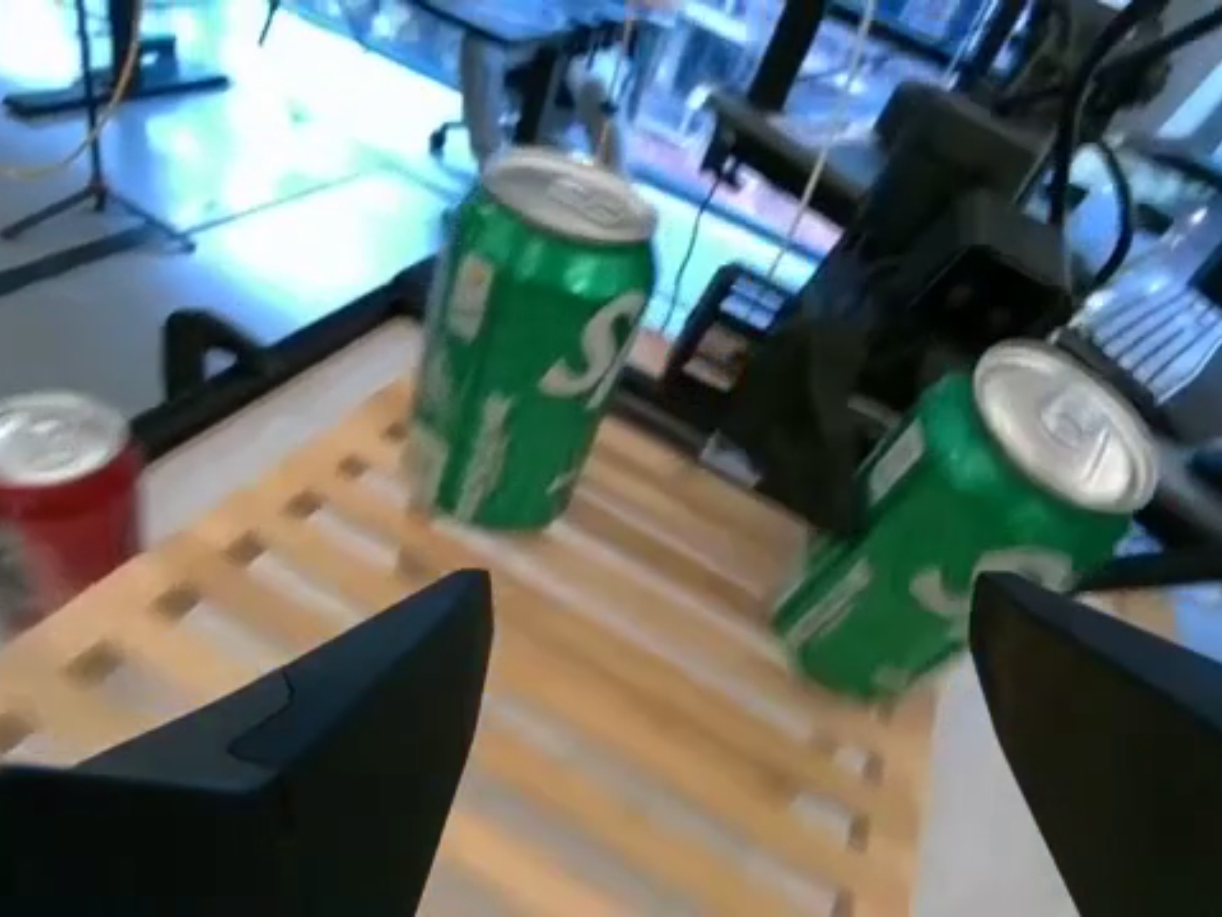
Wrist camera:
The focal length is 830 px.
Prompt: Suppose the robot is aiming for the green can at 540,284 but is positioned above the red Zero can at 49,459 by mistake. To fix this, should it move right or left?
Response: right

Prompt: After rotating this photo by 360 degrees, is the red Zero can at 49,459 to the left or right of the green can at 540,284?
Response: left

Prompt: If you slide a card upward over the picture from the bottom, which of the red Zero can at 49,459 or the green can at 540,284 disappears later?
Response: the green can

Prompt: If you rotated this photo by 180 degrees, would the green can at 540,284 be the lower of the two, compared with the red Zero can at 49,459?
Response: yes

